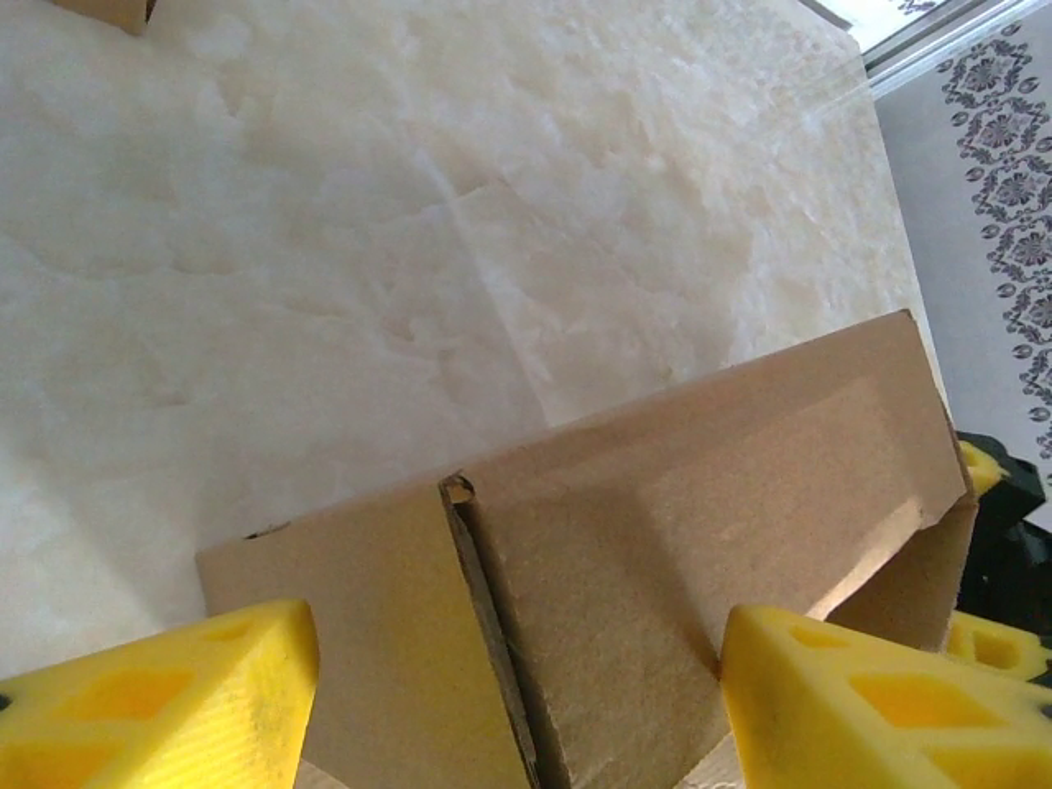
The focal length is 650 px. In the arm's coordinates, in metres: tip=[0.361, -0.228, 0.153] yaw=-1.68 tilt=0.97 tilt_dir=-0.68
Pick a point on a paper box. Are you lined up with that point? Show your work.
Paper box: pixel (656, 508)
Going straight down, the gripper lands at: (520, 635)
Gap right in the image ≈ 0.012 m
Gap up in the image ≈ 0.017 m
Image right, in the arm's axes = (cos(yaw), sin(yaw)) = (cos(-1.68), sin(-1.68)) = (-0.109, -0.994)
Image up, in the arm's axes = (-sin(yaw), cos(yaw)) = (0.994, -0.109)
Move = gap right × image right + gap up × image up = 0.012 × (-0.109, -0.994) + 0.017 × (0.994, -0.109) = (0.016, -0.014) m
Goal = tip + move = (0.361, -0.228) + (0.016, -0.014) = (0.377, -0.242) m
Length of the move = √(0.016² + (-0.014)²) = 0.021 m
Lined up (within 0.02 m)? 0.021 ≥ 0.02, so no
